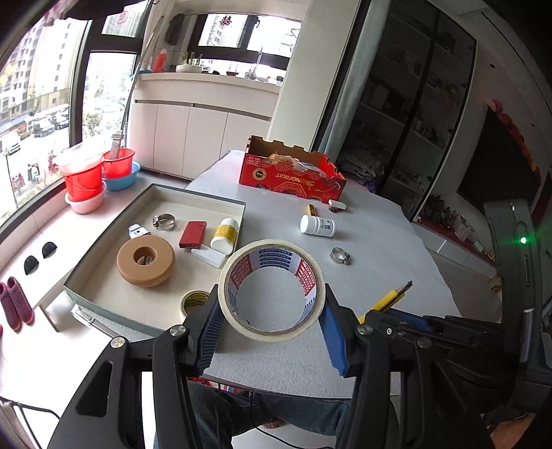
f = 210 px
[request] camera distance: the spot at pixel (281, 278) less than the spot at pixel (429, 216)?
[reply] yes
[request] Okay, the spot at pixel (385, 192) versus the spot at pixel (401, 280): which one's closer to the camera? Tell me briefly.
[reply] The spot at pixel (401, 280) is nearer the lens.
[request] So how far away from us is the spot at pixel (212, 127) in this picture? No need to be exact. Tell me briefly.
[reply] Looks like 4 ft.
[request] Find the depth of the spot at pixel (139, 132). No need to be exact. Tell me briefly.
[reply] The camera is 4 ft from the spot at pixel (139, 132).
[request] 0.6 ft — is the spot at pixel (272, 325) closer than that to the camera?
[reply] no
